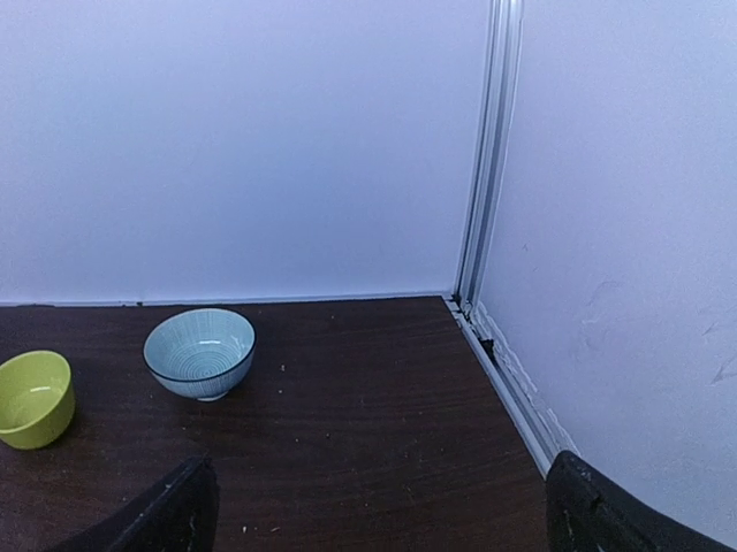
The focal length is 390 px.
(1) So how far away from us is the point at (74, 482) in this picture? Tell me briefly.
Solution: 23.3 cm.
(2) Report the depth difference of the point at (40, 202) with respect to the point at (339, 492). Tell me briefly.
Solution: 13.1 cm farther.
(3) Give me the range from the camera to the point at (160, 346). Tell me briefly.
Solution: Somewhere near 34.1 cm.
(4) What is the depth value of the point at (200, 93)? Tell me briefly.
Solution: Somewhere near 40.1 cm.
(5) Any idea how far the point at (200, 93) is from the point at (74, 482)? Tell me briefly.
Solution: Straight line: 43.2 cm.
